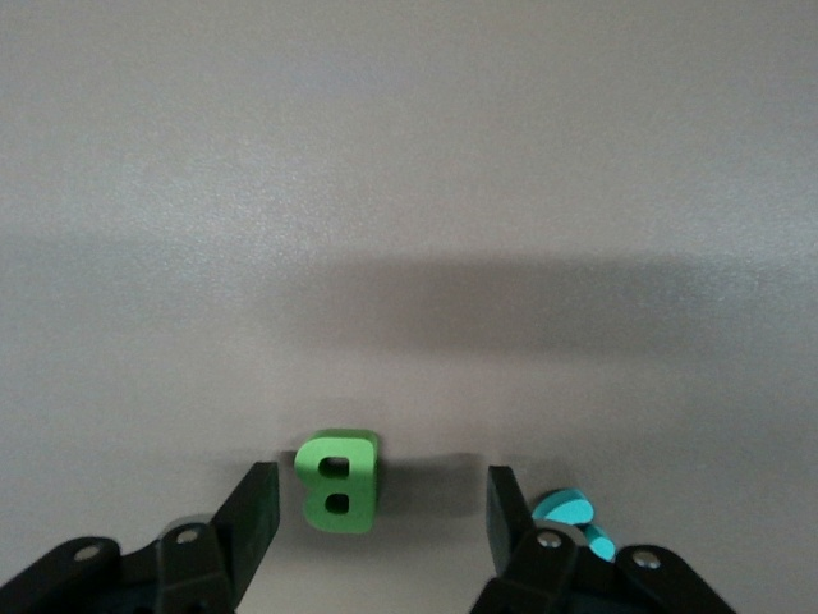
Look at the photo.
- How far away from the viewer does the green letter sit?
[1] 11 cm
[2] 16 cm
- 2
- Planning a pinch grasp on the green letter: how wide is it? Roughly is fine.
- 2 cm
